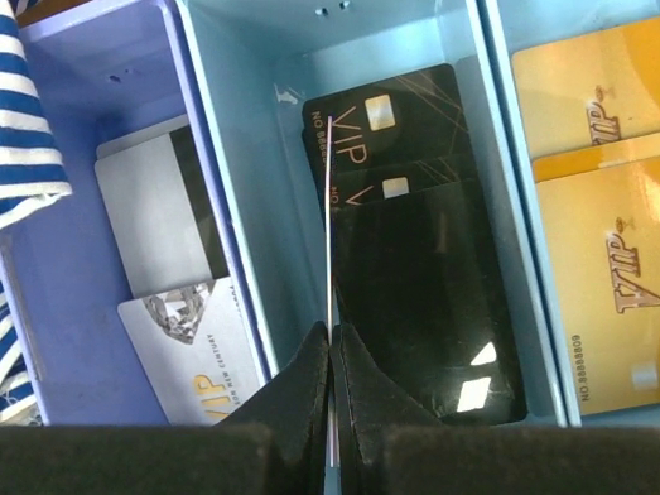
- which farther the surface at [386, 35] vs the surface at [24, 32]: The surface at [386, 35].
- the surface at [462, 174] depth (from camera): 19 cm.
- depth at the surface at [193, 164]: 21 cm.
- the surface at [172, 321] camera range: 21 cm.
